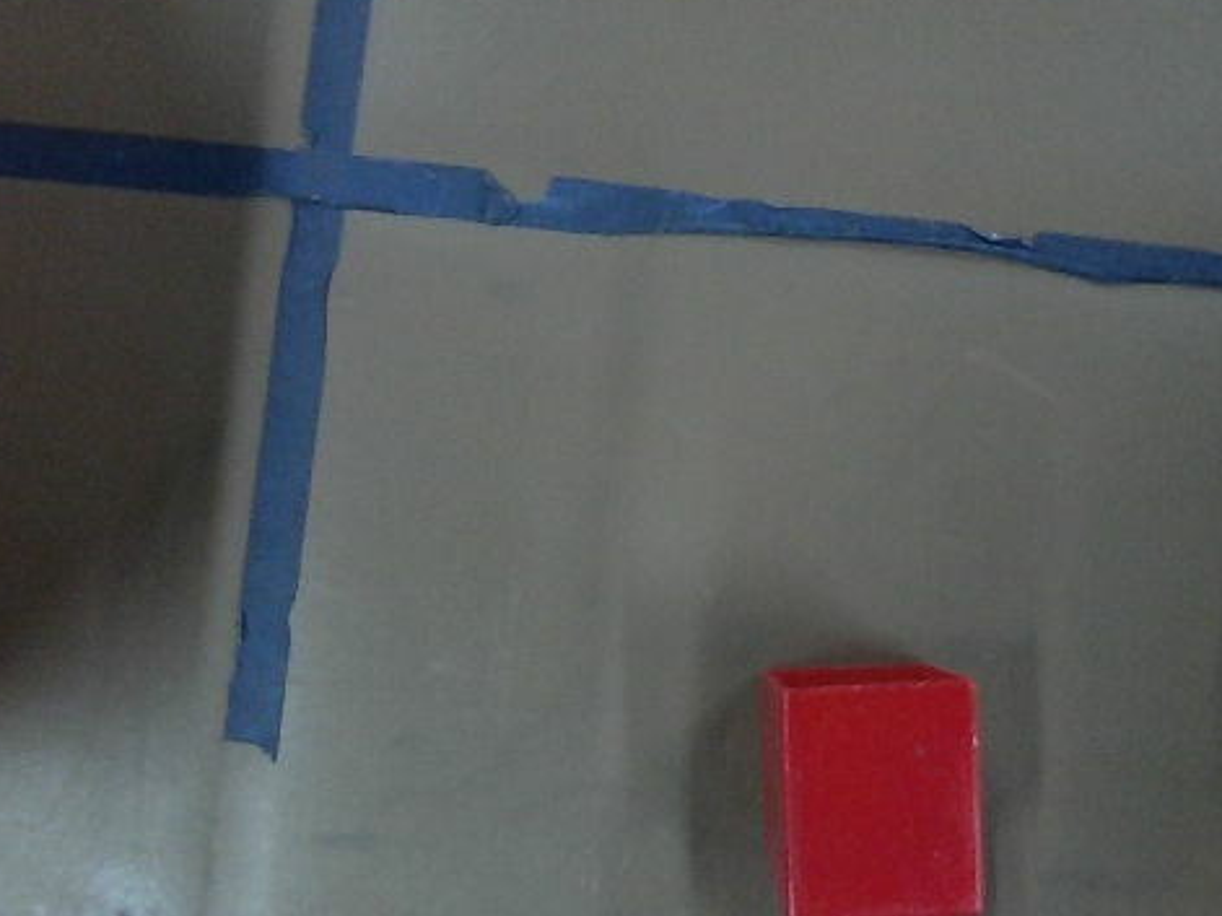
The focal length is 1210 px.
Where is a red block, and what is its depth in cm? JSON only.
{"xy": [873, 746], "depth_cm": 18.8}
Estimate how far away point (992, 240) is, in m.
0.220
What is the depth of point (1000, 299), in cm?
22.0
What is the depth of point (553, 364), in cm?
22.1
